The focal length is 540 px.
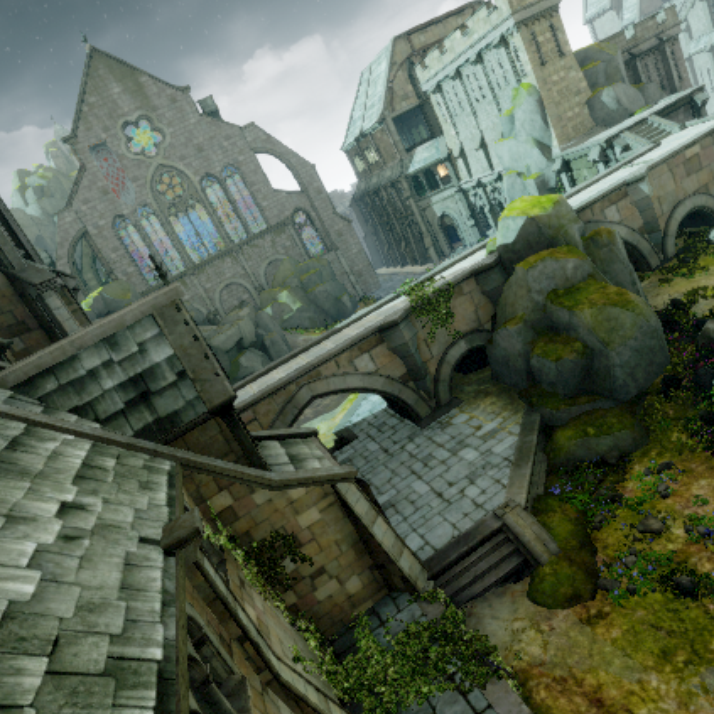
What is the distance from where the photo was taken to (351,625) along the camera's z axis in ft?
48.3

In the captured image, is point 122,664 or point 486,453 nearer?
point 122,664

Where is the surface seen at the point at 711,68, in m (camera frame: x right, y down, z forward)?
(42.47, -34.55, 63.56)

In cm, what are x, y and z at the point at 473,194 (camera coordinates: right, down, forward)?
(1070, -1482, 4909)

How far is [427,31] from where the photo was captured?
51.1 m

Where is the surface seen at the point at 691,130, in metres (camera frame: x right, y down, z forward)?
(19.03, -12.87, 30.26)

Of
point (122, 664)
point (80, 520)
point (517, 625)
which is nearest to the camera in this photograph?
point (122, 664)

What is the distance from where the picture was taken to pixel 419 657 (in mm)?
12866

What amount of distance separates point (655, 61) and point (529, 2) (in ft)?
46.1

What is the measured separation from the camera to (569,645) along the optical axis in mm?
12695

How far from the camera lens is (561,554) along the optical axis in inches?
593

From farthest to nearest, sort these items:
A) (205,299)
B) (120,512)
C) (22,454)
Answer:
(205,299), (22,454), (120,512)

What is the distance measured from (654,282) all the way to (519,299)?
886 centimetres

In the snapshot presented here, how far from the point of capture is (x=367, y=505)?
15.0m

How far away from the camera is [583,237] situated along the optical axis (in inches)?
898

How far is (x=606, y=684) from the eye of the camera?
11.5 meters

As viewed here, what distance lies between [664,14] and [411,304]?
36.8 meters

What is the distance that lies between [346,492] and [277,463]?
7.75 feet

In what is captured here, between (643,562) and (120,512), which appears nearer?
(120,512)

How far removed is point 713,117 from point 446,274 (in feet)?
61.0

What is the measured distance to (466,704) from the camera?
11387 millimetres

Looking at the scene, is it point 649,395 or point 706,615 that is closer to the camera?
point 706,615

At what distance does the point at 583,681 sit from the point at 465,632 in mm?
2690
